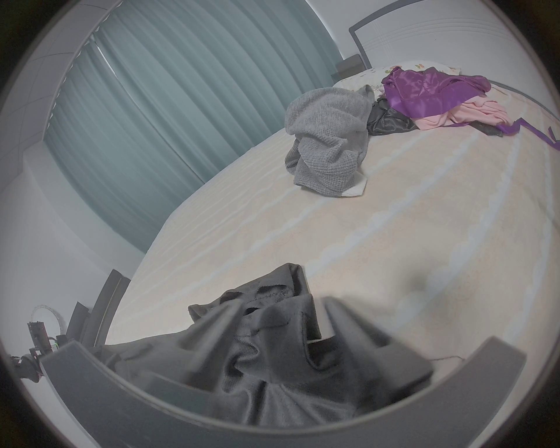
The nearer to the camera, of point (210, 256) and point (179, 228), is point (210, 256).
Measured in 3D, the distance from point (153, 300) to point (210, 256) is 0.227 m.
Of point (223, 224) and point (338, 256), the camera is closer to point (338, 256).
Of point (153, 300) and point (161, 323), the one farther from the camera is point (153, 300).
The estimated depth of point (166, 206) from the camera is 1.433 m.
